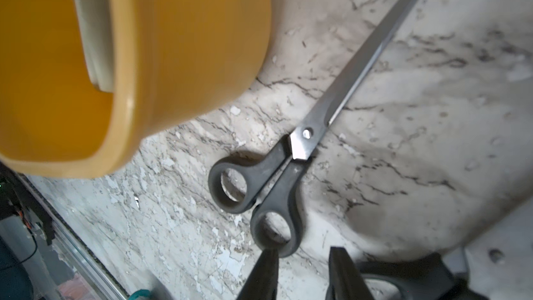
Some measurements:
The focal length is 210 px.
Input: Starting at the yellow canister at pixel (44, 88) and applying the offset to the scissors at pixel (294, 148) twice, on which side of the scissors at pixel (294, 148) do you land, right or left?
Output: right
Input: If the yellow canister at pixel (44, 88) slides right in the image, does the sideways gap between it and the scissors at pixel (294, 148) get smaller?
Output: yes
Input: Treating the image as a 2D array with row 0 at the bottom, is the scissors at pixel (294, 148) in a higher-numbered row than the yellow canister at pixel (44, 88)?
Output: no
